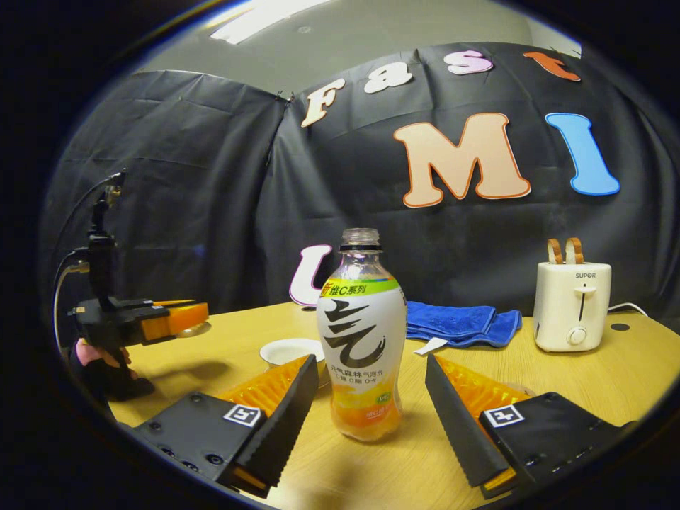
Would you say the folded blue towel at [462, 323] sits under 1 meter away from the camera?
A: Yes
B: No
A
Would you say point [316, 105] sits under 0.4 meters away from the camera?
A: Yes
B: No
B
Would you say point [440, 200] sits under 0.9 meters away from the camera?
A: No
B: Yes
B
